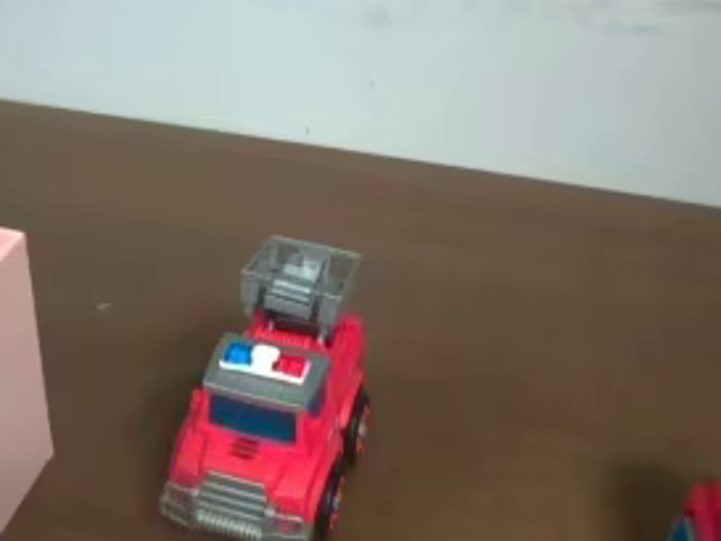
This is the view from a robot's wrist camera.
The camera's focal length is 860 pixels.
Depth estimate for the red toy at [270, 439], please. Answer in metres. 0.300m, roughly.
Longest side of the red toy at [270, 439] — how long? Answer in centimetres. Somewhere around 11.4cm.
